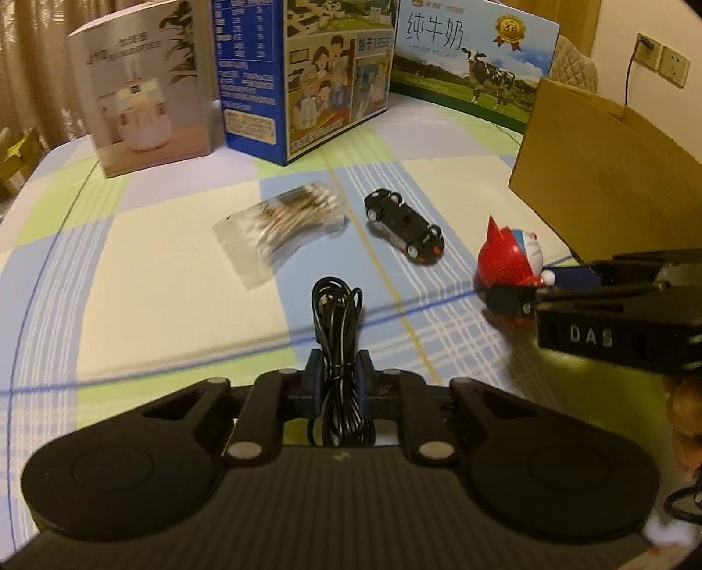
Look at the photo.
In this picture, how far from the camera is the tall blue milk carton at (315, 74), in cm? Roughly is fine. 27 cm
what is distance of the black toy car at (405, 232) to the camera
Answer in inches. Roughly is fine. 9 in
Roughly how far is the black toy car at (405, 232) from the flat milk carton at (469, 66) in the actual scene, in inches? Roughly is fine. 15 in
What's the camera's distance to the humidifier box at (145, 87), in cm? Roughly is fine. 24 cm
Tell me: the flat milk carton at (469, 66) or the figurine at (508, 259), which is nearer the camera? the figurine
